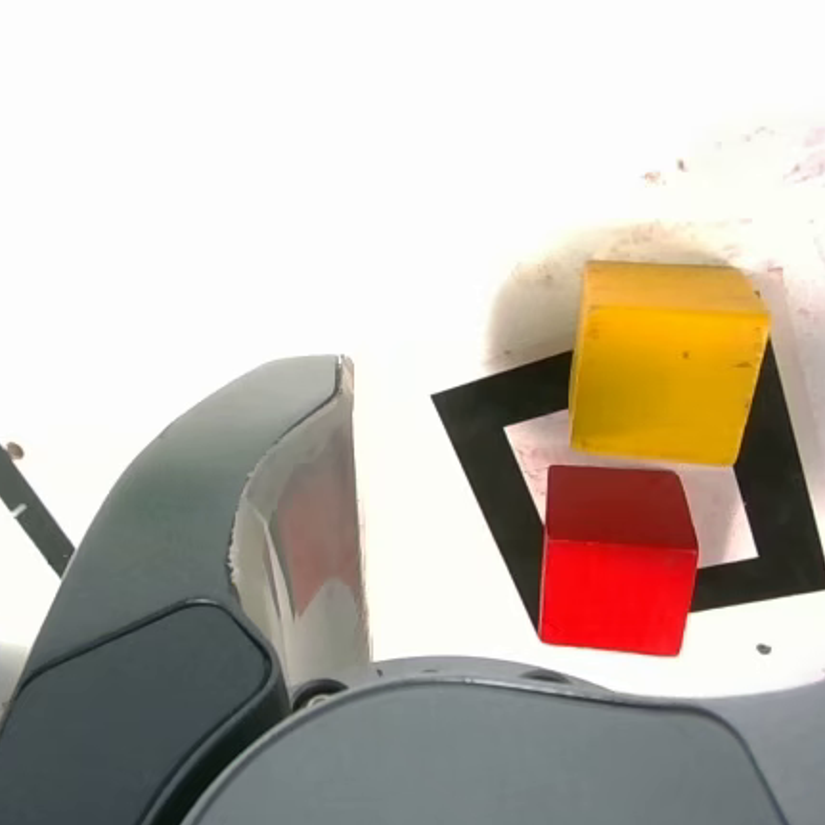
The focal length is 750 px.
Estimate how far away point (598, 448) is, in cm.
19.6
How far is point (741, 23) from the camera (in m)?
0.17
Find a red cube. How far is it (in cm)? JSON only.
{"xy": [619, 565], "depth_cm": 20.7}
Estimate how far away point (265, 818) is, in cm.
5.4
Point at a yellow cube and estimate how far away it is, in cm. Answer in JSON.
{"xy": [670, 345], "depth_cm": 17.7}
